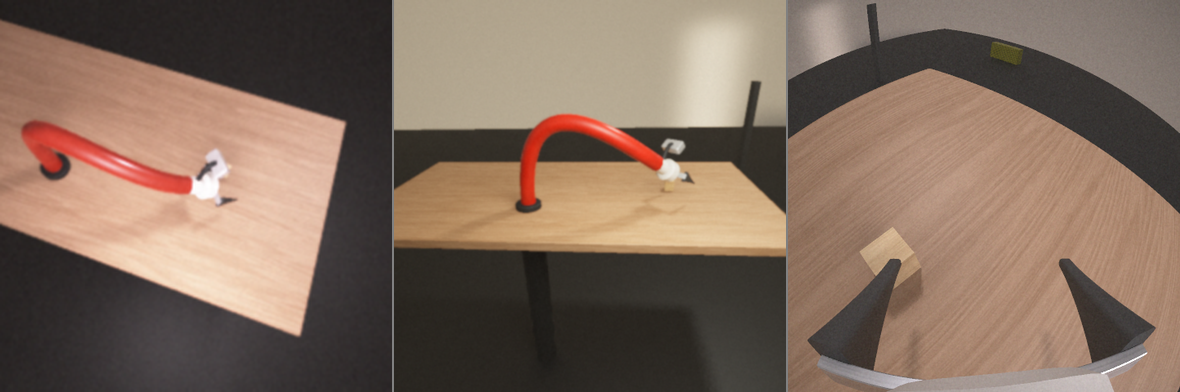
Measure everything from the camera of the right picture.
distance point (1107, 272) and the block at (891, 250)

~20.9 cm

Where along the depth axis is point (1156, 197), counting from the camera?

~26.8 cm

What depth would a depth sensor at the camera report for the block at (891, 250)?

~13.4 cm

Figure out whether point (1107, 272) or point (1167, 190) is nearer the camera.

point (1107, 272)

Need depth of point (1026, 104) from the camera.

~184.8 cm

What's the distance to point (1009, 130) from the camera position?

~29.9 cm

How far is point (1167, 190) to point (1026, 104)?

~167.2 cm

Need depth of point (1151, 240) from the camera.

~21.6 cm

